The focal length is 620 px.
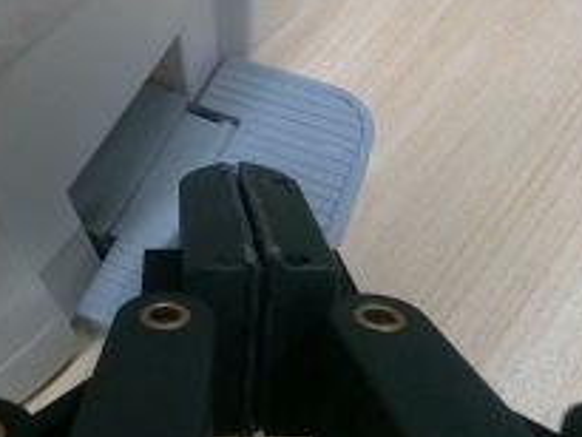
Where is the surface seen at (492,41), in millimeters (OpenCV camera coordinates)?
(48, -44, 159)

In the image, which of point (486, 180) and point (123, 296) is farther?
point (486, 180)

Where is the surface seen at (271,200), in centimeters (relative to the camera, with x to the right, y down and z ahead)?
(-0.3, -0.3, 8.9)

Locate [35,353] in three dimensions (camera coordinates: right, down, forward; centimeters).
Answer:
(-3.8, 2.0, 8.8)

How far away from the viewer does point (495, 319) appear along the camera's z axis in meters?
0.121

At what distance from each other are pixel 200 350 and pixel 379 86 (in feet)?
0.340

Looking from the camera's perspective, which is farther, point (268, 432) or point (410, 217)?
point (410, 217)

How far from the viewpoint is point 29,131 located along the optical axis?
7.5 centimetres

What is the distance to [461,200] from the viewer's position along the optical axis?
0.441ft

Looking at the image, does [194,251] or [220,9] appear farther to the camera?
[220,9]

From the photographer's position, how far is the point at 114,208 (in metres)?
0.114

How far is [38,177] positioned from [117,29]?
2.5 centimetres

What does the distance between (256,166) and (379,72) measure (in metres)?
0.067

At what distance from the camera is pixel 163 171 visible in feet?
0.397

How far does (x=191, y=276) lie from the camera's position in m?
0.074

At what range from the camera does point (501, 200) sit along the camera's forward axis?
5.30 inches

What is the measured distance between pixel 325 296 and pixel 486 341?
0.177 ft

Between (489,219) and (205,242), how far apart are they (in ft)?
0.236

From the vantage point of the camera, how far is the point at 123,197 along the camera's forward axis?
0.118 m

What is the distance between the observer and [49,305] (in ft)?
0.312

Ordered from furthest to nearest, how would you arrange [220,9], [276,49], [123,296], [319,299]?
[276,49]
[220,9]
[123,296]
[319,299]

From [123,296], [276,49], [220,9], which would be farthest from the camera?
[276,49]

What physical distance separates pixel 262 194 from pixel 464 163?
6.5 cm
